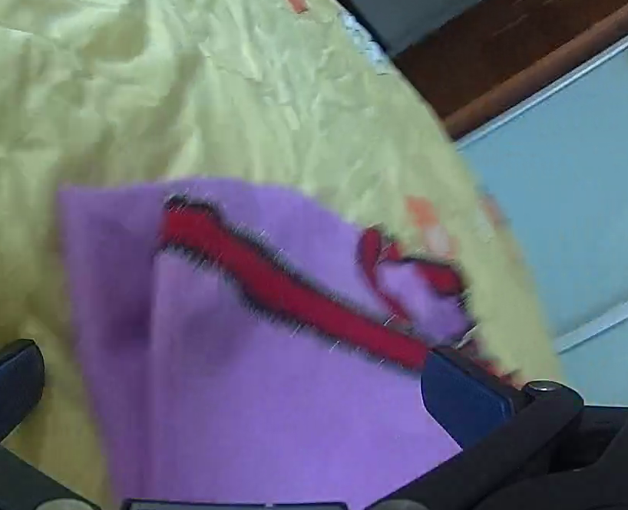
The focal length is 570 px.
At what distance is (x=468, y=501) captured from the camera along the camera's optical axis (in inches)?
2.68

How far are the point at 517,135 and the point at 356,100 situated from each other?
3.922ft

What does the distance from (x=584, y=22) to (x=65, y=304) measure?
244.5cm

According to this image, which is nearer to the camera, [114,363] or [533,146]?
[114,363]

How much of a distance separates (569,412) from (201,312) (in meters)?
0.118

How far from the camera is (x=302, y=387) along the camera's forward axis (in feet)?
0.683

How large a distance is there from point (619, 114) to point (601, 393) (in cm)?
76.2

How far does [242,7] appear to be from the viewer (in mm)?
378

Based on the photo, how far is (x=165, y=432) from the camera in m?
0.148

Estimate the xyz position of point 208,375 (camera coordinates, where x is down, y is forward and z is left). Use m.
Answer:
(0.037, 0.170, 0.031)

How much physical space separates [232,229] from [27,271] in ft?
0.267

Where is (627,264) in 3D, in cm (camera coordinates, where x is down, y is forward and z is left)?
(3.1, 114.4, -70.6)

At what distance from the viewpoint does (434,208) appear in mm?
588

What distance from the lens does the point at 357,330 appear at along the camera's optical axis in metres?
0.265

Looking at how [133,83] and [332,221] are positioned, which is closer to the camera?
[133,83]

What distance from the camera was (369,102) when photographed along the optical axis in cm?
57.2

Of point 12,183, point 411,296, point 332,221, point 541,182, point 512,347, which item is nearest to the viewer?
point 12,183

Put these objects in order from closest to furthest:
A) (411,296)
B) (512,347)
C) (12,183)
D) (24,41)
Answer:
1. (12,183)
2. (24,41)
3. (411,296)
4. (512,347)

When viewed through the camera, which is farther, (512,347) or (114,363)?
(512,347)

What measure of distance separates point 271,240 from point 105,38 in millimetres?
112

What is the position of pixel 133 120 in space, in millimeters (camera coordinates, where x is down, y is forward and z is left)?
(-53, 211, 70)

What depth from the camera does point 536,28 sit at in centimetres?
224.1

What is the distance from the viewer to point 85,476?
131mm
